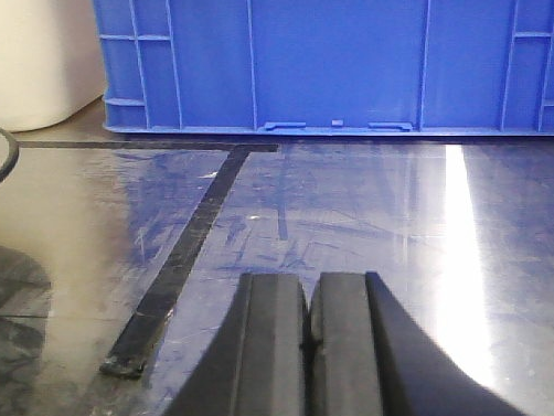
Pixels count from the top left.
The range from the camera to the spot at (358, 272) is 283 mm.
The spot at (89, 156) lies at roughly 443 mm from the camera.
The spot at (472, 123) appears at a camera distance of 433 mm.
The z-distance from the camera to the spot at (412, 260) is 290 mm.
Looking at the spot at (183, 123) and the spot at (87, 390), the one further back is the spot at (183, 123).
The distance from the camera to the spot at (114, 130) is 467 mm.
